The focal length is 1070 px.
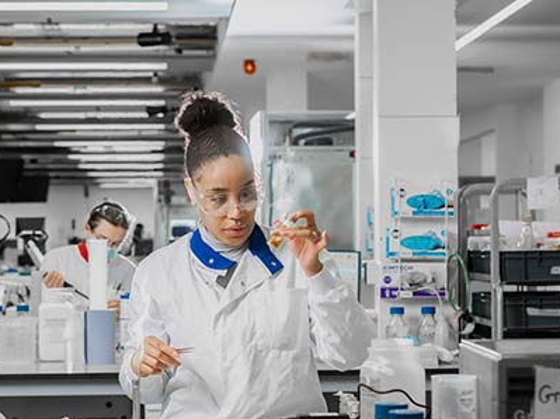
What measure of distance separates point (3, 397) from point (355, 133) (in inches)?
161

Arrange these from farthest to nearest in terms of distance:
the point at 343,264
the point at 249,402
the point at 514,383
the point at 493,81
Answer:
the point at 493,81, the point at 343,264, the point at 249,402, the point at 514,383

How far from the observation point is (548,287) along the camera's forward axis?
544 centimetres

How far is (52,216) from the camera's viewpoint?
2997cm

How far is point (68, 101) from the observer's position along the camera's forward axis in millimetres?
12825

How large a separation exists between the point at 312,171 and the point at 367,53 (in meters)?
0.94

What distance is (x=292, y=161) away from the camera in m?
7.92

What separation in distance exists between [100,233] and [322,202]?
2.06 metres

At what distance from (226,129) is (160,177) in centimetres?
2385

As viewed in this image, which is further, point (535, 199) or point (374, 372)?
point (535, 199)

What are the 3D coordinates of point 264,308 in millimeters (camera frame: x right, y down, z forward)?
(-39, 253, 2722)

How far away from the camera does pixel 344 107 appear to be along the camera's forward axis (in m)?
13.0

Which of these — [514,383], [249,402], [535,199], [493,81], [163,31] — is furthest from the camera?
[493,81]

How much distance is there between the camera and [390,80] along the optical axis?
584cm

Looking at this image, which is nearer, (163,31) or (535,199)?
(535,199)

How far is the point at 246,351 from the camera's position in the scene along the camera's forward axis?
2.69 meters

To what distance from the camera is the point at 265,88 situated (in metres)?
11.1

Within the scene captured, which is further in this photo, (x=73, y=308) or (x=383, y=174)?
(x=383, y=174)

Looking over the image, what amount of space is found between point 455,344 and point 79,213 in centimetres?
2550

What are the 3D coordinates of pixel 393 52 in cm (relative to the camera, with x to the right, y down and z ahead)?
(61, -85, 584)

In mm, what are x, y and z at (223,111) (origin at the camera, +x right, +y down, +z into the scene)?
(-150, -262, 2858)

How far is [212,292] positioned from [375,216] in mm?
3331

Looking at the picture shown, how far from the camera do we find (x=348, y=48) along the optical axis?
9365 mm
